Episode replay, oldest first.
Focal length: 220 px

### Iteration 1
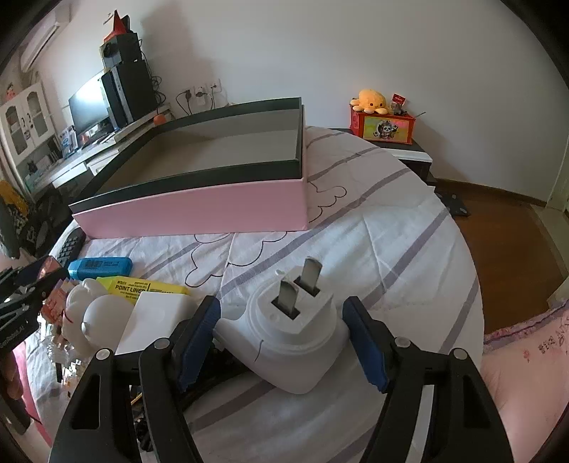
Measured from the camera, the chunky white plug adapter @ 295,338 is 3.0 inches away.

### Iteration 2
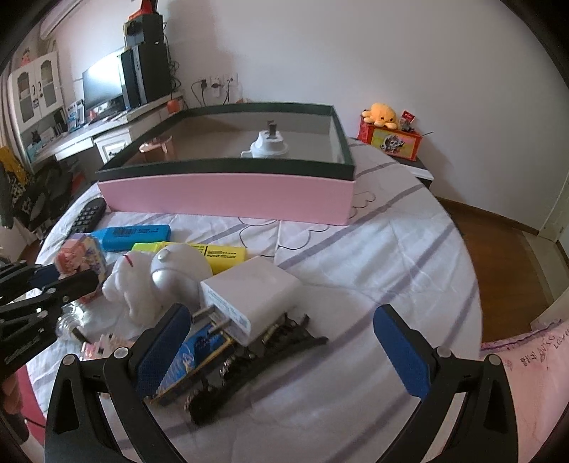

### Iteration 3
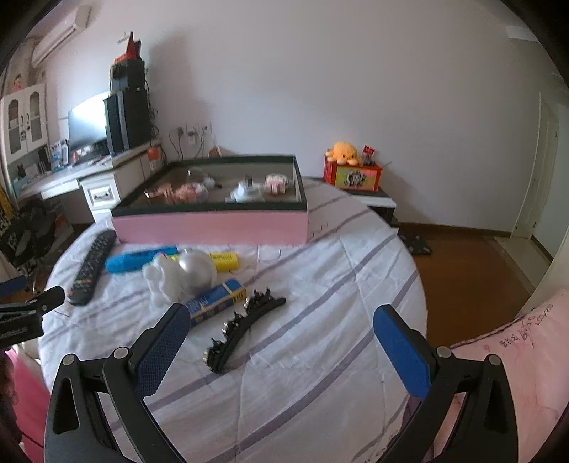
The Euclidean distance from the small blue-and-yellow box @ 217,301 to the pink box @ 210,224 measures 4.2 inches.
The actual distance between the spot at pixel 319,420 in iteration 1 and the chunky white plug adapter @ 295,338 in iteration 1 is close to 2.0 inches.
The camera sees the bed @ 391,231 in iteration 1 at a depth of 6.0 inches.
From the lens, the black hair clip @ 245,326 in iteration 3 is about 6.7 inches away.
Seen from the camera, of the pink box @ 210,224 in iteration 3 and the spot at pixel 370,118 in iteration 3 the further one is the spot at pixel 370,118 in iteration 3.
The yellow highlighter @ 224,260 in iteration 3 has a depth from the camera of 9.2 inches.
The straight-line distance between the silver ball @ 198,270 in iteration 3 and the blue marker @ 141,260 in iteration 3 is 4.0 inches.
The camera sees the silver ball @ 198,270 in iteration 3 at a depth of 7.3 inches.
